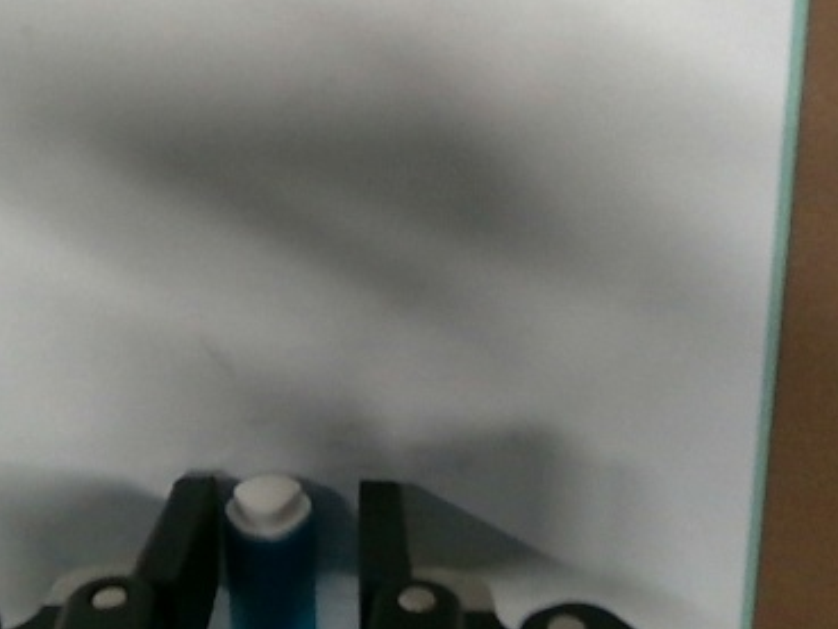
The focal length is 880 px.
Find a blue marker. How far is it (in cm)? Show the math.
Location: (271, 623)
Endpoints: (231, 618), (317, 617)
Apparent size = sqrt((317 - 231)^2 + (618 - 617)^2) = 86 px
Physical size: about 1.5 cm
Depth = focal length * physical size / apparent size = 880 * 1.5 / 86 = 15.3 cm
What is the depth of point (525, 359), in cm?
15.5
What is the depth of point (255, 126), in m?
0.147
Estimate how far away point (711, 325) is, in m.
0.153
